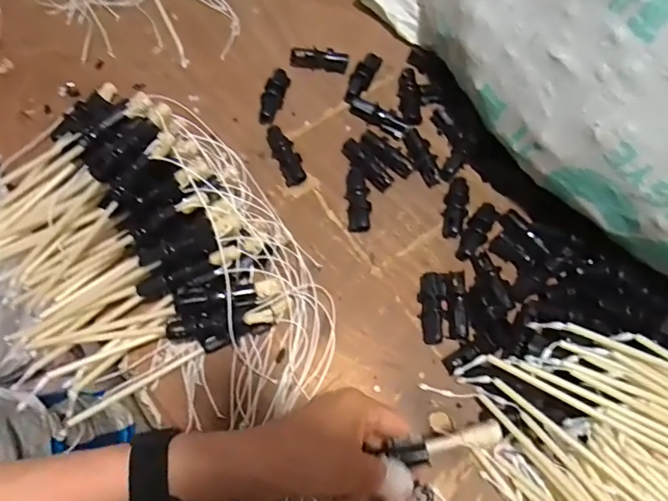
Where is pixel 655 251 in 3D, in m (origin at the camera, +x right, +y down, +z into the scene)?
(0.269, 0.001, 0.408)

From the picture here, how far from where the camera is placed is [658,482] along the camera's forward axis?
370 mm

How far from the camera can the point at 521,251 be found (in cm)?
47.7

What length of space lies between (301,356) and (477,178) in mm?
272

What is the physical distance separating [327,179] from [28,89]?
34.5 centimetres

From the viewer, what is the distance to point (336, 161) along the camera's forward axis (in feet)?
1.716

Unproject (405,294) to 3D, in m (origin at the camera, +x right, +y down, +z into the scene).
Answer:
(0.069, 0.043, 0.474)

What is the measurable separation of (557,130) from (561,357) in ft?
0.622

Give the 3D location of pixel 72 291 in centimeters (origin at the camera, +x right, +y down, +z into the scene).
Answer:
(-22.6, 3.5, 42.2)

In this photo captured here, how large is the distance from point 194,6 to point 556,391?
57.9cm

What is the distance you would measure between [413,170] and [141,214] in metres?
0.280

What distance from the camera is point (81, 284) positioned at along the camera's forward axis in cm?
42.5

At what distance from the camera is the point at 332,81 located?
1.857 ft

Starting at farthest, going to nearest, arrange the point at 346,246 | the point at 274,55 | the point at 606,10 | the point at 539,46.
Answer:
the point at 274,55
the point at 346,246
the point at 539,46
the point at 606,10

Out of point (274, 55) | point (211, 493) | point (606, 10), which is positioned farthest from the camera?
point (274, 55)

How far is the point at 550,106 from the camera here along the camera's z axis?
40.4 centimetres

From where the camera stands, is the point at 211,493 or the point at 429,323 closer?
the point at 211,493

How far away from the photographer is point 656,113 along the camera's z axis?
0.351m

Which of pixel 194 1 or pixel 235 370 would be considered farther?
pixel 194 1

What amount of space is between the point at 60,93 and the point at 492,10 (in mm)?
449

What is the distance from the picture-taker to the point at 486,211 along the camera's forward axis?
503 mm

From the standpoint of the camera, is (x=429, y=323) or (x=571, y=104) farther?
(x=429, y=323)

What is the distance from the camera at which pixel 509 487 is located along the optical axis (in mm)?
405
